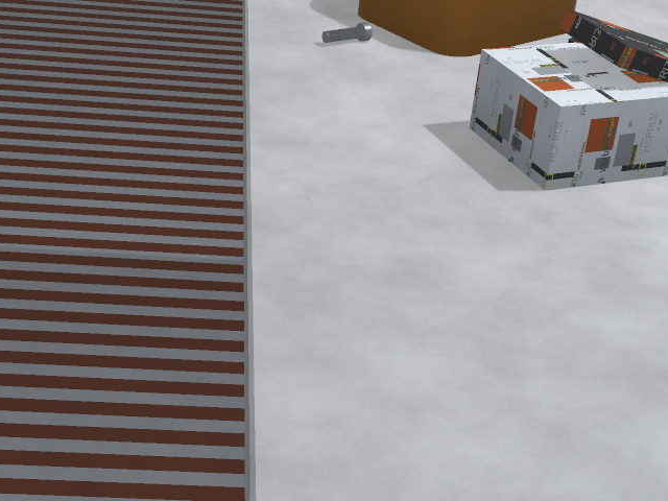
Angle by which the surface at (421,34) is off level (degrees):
90
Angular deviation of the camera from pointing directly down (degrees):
61
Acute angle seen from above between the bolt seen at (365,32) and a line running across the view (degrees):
34
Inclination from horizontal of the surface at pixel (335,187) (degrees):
0
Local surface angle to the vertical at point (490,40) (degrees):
0
